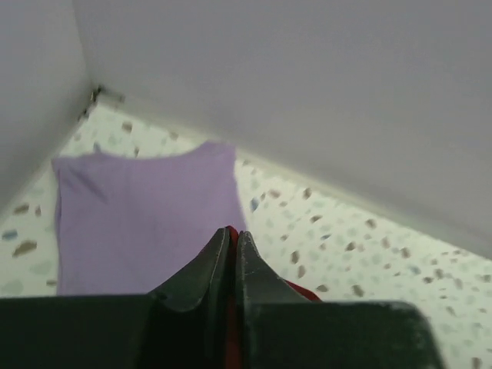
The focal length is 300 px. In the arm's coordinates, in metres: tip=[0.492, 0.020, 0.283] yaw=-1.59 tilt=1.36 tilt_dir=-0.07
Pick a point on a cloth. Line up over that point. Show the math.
Cloth: pixel (232, 234)
Where the gripper would land: (183, 308)
Gap right in the image ≈ -0.005 m (measured in the arm's xy plane; from this camera angle, the point appears right of the landing spot)
Gap up in the image ≈ -0.004 m
Image right, in the arm's axes = (cos(yaw), sin(yaw)) = (cos(-1.59), sin(-1.59)) = (-0.019, -1.000)
Image up, in the arm's axes = (-sin(yaw), cos(yaw)) = (1.000, -0.019)
Move = gap right × image right + gap up × image up = -0.005 × (-0.019, -1.000) + (-0.004) × (1.000, -0.019) = (-0.004, 0.005) m
Goal = tip + move = (0.492, 0.020) + (-0.004, 0.005) = (0.488, 0.025) m
Length of the move = √((-0.004)² + 0.005²) = 0.006 m
Lined up to begin with (within 0.02 m)? 0.006 < 0.02, so yes
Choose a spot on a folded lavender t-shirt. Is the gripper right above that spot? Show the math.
Folded lavender t-shirt: pixel (138, 224)
Where the gripper would land: (183, 308)
Gap right in the image ≈ -0.070 m
Gap up in the image ≈ 0.099 m
Image right, in the arm's axes = (cos(yaw), sin(yaw)) = (cos(-1.59), sin(-1.59)) = (-0.019, -1.000)
Image up, in the arm's axes = (-sin(yaw), cos(yaw)) = (1.000, -0.019)
Move = gap right × image right + gap up × image up = -0.070 × (-0.019, -1.000) + 0.099 × (1.000, -0.019) = (0.100, 0.068) m
Goal = tip + move = (0.492, 0.020) + (0.100, 0.068) = (0.592, 0.088) m
Length of the move = √(0.100² + 0.068²) = 0.121 m
Lined up (within 0.02 m)? 0.121 ≥ 0.02, so no
